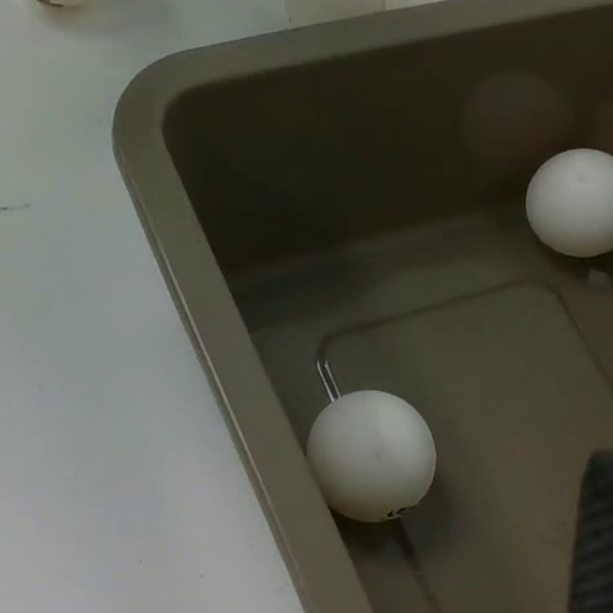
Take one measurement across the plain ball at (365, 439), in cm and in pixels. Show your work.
Physical span ≈ 3.9 cm
Edges: (343, 395), (401, 512)
Apparent span = √((401 − 343)² + (512 − 395)²) = 131 px
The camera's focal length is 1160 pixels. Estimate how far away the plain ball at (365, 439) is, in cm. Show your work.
Distance from the camera = focal length × physical span ÷ apparent span = 1160 × 3.9 ÷ 131 = 34.5 cm
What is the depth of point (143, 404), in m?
0.380
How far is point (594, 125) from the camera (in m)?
0.445
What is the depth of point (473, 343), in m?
0.422
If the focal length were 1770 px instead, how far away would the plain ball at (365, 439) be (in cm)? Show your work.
Distance from the camera = focal length × physical span ÷ apparent span = 1770 × 3.9 ÷ 131 = 52.7 cm
